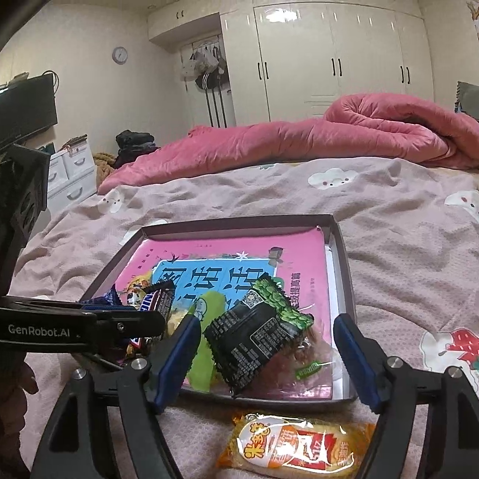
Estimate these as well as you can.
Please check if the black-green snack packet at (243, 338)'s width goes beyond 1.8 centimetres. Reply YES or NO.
YES
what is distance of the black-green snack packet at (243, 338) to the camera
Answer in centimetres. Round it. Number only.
13
